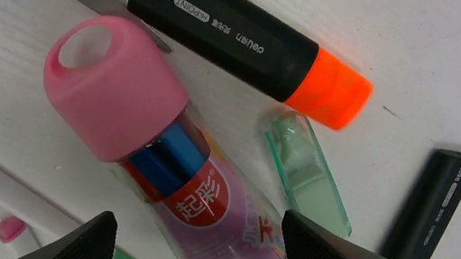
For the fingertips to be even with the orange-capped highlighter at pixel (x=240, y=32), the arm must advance 4.2 cm.
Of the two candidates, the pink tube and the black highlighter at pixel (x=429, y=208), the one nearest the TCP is the pink tube.
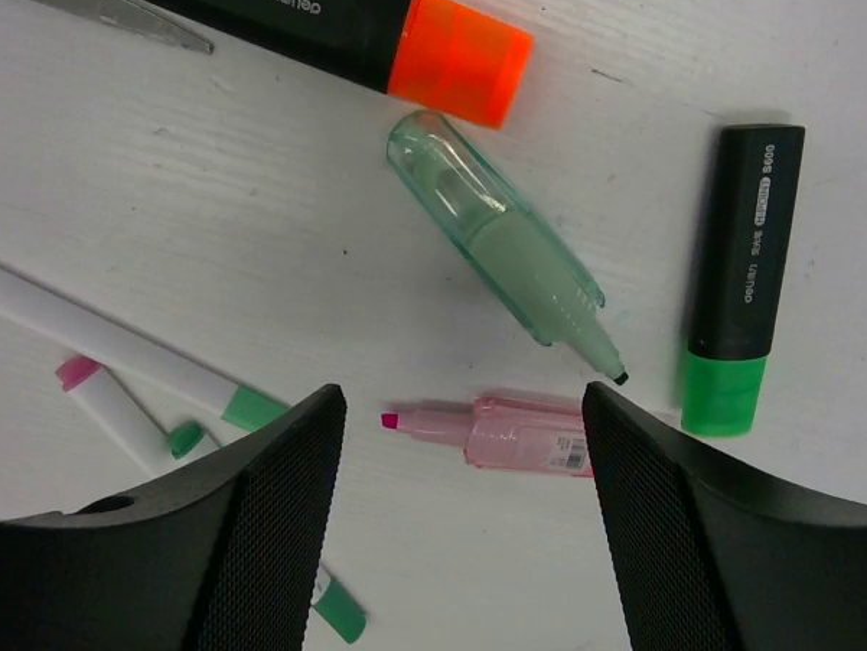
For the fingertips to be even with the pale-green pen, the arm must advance 4.1 cm.
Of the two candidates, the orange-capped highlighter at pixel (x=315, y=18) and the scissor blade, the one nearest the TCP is the orange-capped highlighter.
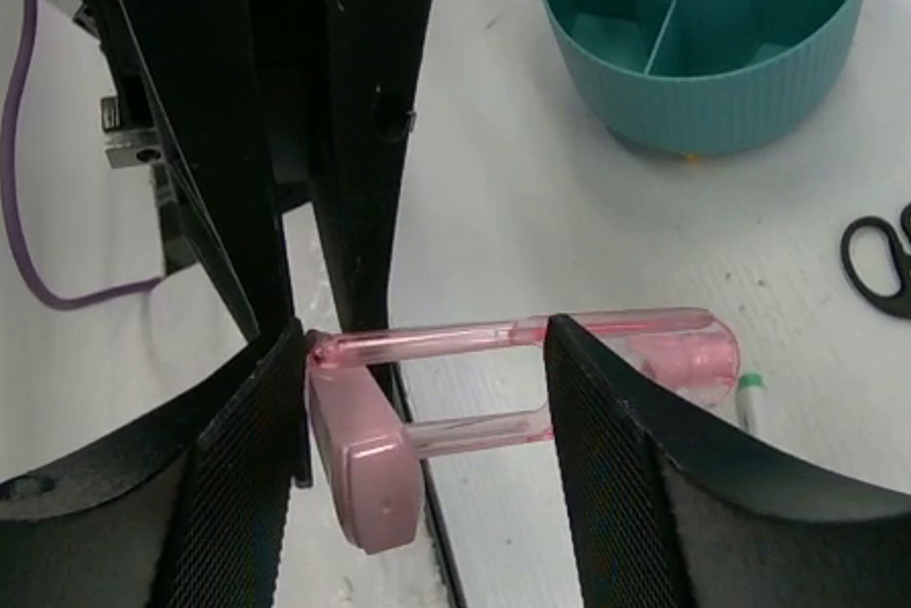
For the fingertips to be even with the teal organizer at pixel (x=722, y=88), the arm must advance 18.0 cm.
